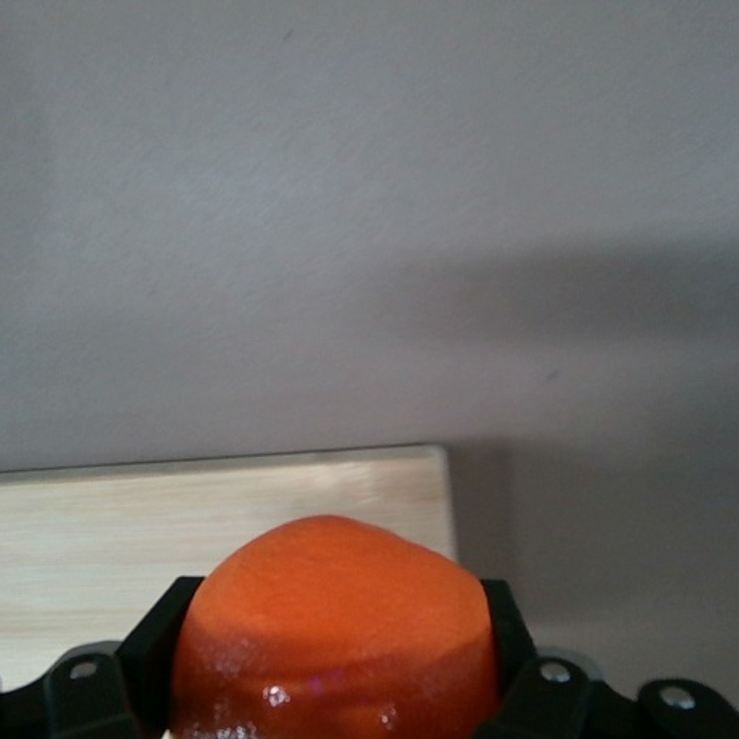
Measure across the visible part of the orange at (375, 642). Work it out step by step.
Actual span ~ 6.3 cm
Edge pixels: (178, 642), (494, 642)
Apparent span = 494 - 178 = 316 px
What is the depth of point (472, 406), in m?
0.228
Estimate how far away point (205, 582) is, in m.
0.133
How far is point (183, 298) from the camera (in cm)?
23.2
